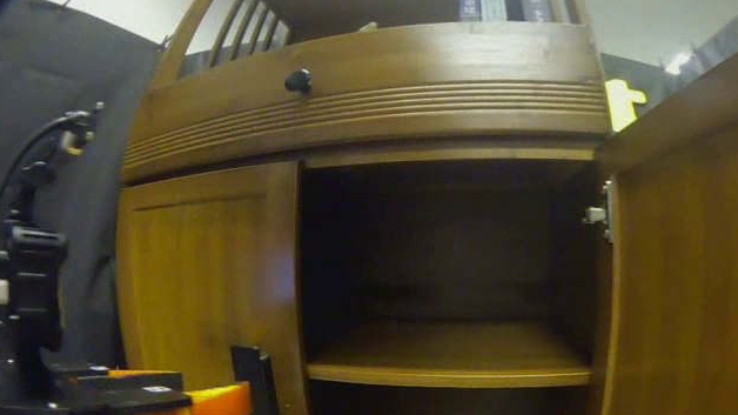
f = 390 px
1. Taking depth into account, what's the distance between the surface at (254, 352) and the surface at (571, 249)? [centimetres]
36.9 cm
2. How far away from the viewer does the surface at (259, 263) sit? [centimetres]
34.5 cm
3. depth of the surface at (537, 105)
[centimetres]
29.2 cm
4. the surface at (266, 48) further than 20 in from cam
yes
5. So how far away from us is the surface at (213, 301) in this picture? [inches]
14.0 in
